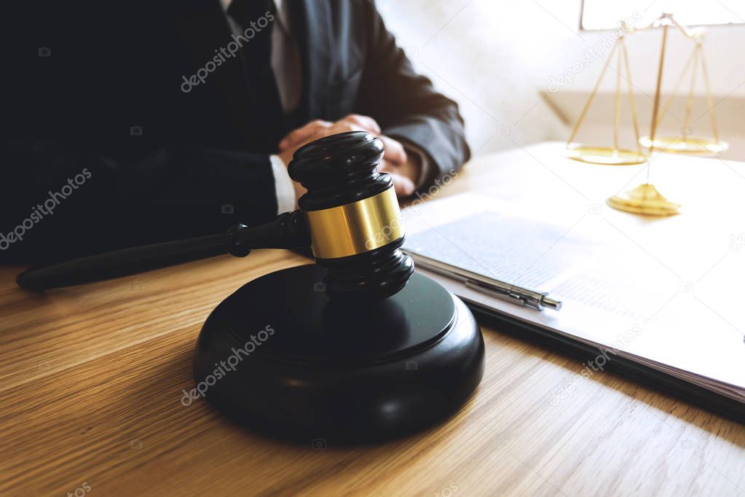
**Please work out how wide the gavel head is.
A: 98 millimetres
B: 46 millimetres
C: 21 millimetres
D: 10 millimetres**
B

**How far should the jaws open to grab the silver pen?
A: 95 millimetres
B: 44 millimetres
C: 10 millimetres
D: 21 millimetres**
C

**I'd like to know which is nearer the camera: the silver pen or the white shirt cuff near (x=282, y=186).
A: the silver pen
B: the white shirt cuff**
A

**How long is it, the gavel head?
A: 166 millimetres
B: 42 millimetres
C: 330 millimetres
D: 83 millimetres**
D

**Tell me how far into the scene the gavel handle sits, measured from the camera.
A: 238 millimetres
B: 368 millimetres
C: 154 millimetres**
B

